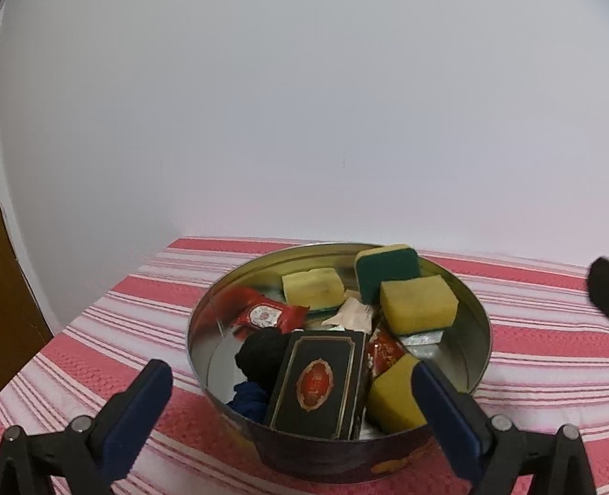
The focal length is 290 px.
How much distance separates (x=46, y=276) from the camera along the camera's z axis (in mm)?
1003

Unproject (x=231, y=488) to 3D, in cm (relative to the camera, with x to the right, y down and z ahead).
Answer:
(-5.4, 18.1, 16.0)

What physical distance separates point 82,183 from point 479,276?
1.046 metres

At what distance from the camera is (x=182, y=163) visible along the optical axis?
0.588 meters

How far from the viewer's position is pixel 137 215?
681 millimetres

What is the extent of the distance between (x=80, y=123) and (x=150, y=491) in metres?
0.905

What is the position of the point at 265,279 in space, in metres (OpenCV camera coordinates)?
(-0.043, 0.035, 0.317)

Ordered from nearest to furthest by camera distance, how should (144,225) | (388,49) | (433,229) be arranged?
1. (388,49)
2. (433,229)
3. (144,225)

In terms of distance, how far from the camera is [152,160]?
60.4 centimetres

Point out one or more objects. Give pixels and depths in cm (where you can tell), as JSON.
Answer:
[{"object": "red packet", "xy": [265, 315], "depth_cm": 28.0}, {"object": "round metal tin", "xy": [485, 330]}, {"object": "green-topped sponge", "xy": [386, 266]}]

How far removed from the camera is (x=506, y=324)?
327 mm

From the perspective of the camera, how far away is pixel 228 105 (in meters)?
0.512

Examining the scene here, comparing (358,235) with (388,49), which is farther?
(358,235)

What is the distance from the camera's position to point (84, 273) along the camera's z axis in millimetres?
872

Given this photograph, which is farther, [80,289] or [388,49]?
[80,289]

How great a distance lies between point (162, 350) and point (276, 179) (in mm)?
375

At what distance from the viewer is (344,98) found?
0.463 m

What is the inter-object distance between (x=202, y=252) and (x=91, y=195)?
0.498 meters
